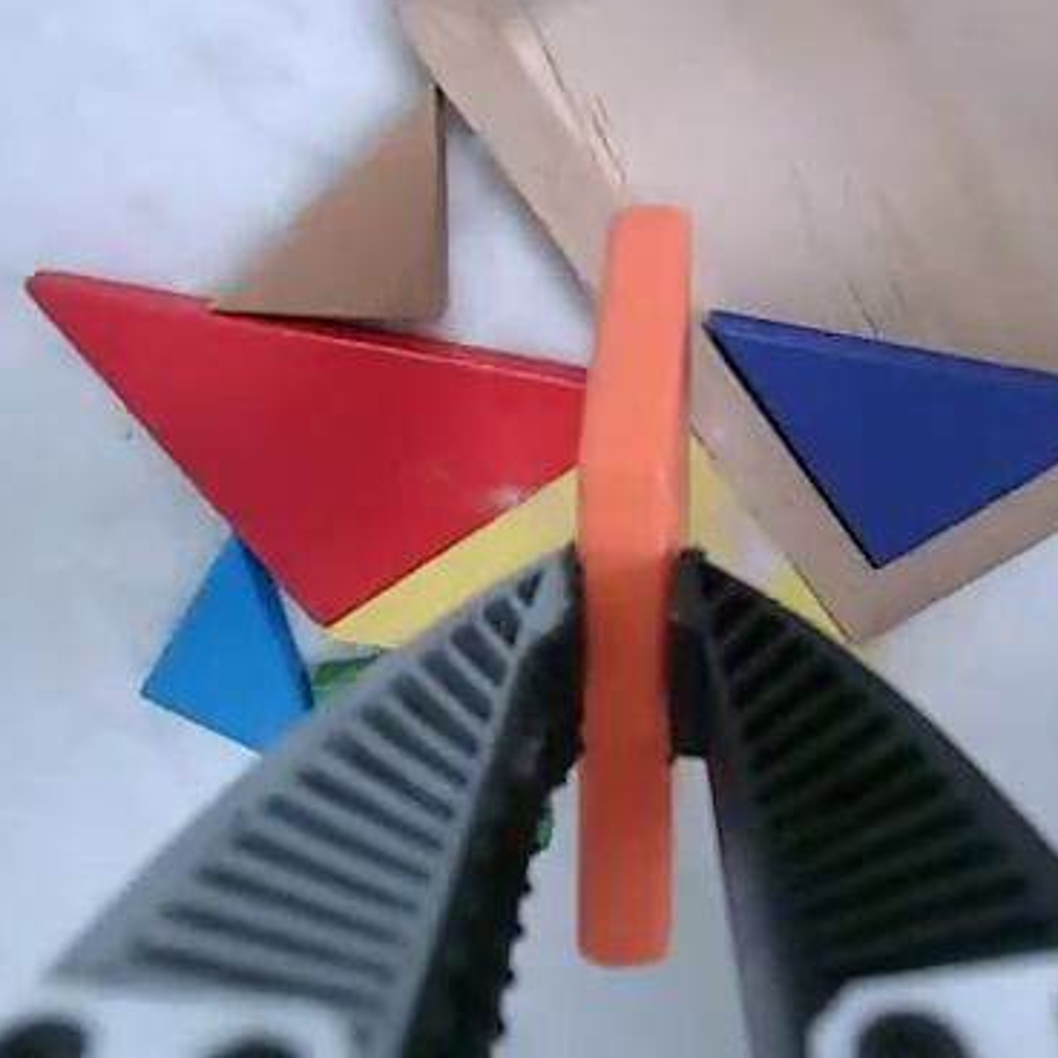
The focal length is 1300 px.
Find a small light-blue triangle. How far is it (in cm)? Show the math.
Location: (228, 654)
Opposite edges: (208, 728), (280, 597)
Apparent size = √((280 - 208)² + (728 - 597)²) = 149 px
Actual size ≈ 2.6 cm
Distance = focal length × actual size / apparent size = 1300 × 2.6 / 149 = 22.7 cm
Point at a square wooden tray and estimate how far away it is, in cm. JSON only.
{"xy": [996, 24], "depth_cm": 18.6}
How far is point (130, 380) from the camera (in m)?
0.197
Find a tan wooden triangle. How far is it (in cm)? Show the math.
Location: (360, 225)
Opposite edges: (322, 193), (441, 314)
Apparent size = √((441 - 322)² + (314 - 193)²) = 170 px
Actual size ≈ 2.5 cm
Distance = focal length × actual size / apparent size = 1300 × 2.5 / 170 = 19.1 cm
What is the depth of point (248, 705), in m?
0.217
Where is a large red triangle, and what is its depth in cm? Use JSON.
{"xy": [337, 412], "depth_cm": 19.9}
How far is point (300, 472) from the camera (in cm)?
20.3
